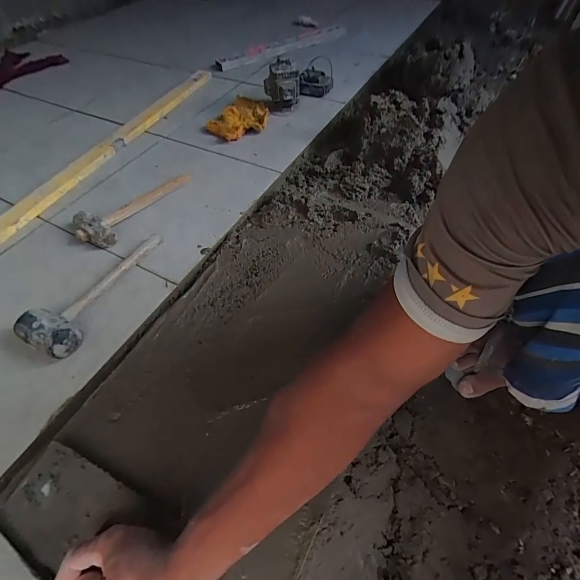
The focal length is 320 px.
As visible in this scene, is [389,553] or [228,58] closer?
[389,553]

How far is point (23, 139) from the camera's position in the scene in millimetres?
902

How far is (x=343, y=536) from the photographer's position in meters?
0.40

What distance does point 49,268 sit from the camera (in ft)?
2.21

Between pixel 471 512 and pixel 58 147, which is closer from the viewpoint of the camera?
pixel 471 512

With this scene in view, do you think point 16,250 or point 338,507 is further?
point 16,250

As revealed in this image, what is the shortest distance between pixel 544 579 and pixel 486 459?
0.14m

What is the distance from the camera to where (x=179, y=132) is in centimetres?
94.9

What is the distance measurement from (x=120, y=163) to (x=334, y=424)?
863 mm

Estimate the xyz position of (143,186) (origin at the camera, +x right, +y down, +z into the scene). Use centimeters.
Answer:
(-40.1, -28.4, 88.9)

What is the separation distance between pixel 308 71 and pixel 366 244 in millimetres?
715

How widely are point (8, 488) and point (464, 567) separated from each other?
0.61m

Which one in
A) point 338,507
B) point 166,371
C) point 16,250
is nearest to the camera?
point 338,507

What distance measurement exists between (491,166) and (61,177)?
3.181 ft

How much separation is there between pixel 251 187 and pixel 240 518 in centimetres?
69.5

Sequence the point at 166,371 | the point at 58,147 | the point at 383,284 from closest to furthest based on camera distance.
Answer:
1. the point at 166,371
2. the point at 383,284
3. the point at 58,147

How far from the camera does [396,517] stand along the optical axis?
43.6 cm

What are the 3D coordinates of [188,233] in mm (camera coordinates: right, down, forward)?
(-222, -124, 708)

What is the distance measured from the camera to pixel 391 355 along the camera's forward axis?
26.9 cm

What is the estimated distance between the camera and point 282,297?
0.58m

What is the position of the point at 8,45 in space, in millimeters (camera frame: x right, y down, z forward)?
(-1279, -1113, 1473)

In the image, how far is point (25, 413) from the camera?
1.635 ft

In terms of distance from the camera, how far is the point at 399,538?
0.42 metres
